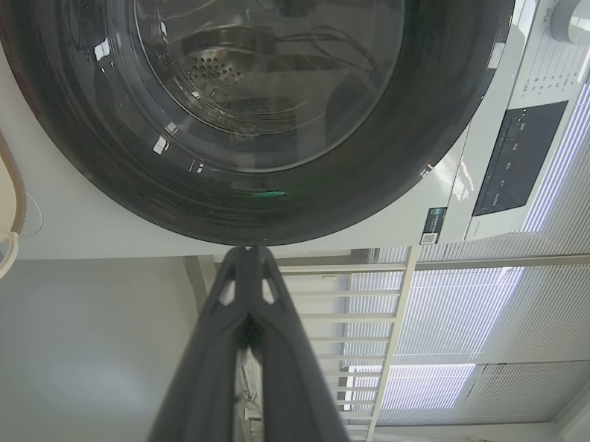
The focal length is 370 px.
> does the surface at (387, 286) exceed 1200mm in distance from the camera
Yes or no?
yes
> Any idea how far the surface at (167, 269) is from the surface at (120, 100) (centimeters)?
The 3D distance between the surface at (167, 269) and the surface at (120, 100) comes to 114.0cm.
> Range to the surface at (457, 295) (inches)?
The camera is separated from the surface at (457, 295) by 80.7in.
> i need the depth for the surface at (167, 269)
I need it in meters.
Relative to the camera, the surface at (167, 269) sits at a depth of 1.431m.
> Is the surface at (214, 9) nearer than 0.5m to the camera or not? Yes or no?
yes
